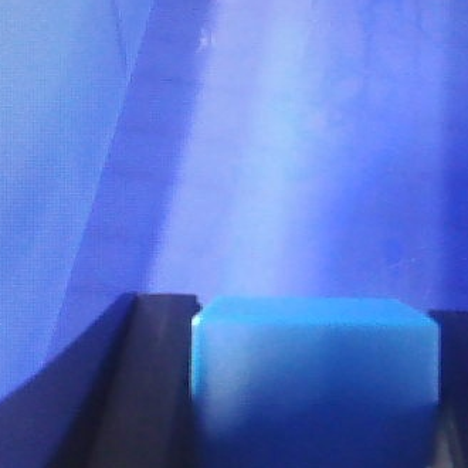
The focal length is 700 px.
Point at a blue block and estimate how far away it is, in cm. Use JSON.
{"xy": [315, 390], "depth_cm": 9.3}
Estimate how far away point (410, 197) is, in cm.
35.9
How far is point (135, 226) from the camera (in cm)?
33.0
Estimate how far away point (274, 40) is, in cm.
39.8
